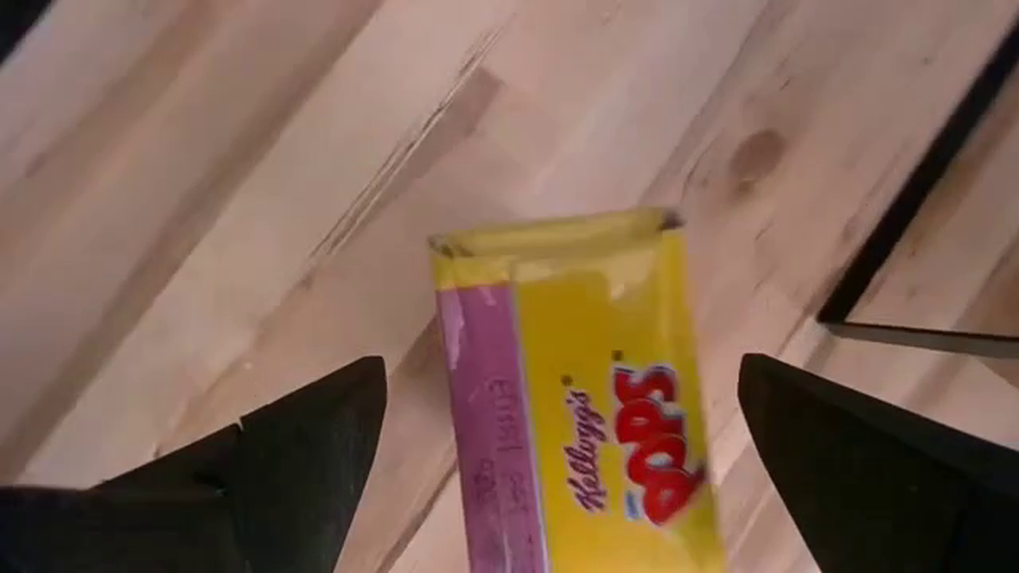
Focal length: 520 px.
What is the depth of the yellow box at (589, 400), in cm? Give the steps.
Real size ≈ 3.9 cm
Endpoints: (454, 417), (699, 387)
Size in pixels = sqrt((699 - 454)^2 + (417 - 387)^2) = 247 px
Depth = focal length * real size / size in pixels = 520 * 3.9 / 247 = 8.2 cm
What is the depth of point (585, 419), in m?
0.077
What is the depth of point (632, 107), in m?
0.208
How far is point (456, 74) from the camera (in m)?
0.203
